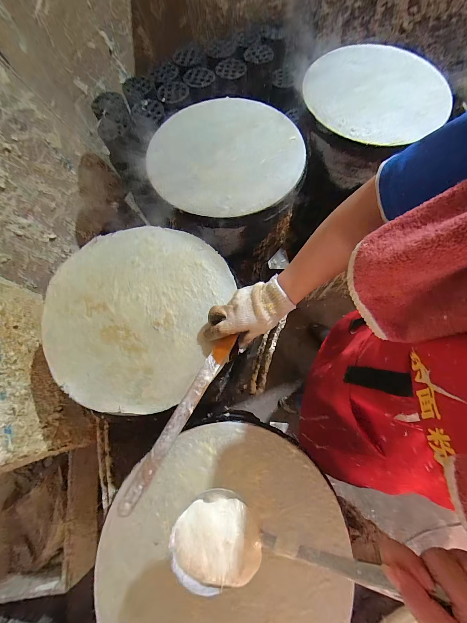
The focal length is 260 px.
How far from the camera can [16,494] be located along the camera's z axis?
1038 millimetres

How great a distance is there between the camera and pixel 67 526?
0.912m

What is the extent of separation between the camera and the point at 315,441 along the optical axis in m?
0.666

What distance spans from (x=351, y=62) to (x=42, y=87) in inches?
40.27

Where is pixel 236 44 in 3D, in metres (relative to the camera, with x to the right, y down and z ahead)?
(0.012, -0.892, 0.893)

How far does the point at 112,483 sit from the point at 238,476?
1.162 feet

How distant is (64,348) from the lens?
49.7 centimetres

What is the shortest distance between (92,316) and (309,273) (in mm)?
421

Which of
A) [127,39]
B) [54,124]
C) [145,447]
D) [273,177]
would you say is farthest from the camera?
[127,39]

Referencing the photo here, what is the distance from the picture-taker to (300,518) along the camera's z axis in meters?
0.391

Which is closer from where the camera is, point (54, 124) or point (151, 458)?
point (151, 458)

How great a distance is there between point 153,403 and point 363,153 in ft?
2.569

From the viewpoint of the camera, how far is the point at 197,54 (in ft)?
2.954

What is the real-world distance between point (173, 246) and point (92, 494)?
108.3 centimetres

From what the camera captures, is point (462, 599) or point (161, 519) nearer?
point (462, 599)

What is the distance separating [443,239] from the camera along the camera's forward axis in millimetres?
168

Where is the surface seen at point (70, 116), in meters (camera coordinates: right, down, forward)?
(-0.649, -0.775, 1.071)

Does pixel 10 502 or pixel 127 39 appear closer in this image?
pixel 10 502

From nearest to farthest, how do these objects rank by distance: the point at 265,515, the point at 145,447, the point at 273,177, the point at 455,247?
the point at 455,247 < the point at 265,515 < the point at 273,177 < the point at 145,447

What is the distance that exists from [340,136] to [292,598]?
0.944 m

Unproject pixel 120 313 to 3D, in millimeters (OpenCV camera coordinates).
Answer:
(-223, 5, 515)

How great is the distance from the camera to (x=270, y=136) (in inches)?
25.96

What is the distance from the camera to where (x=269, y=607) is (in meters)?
0.355
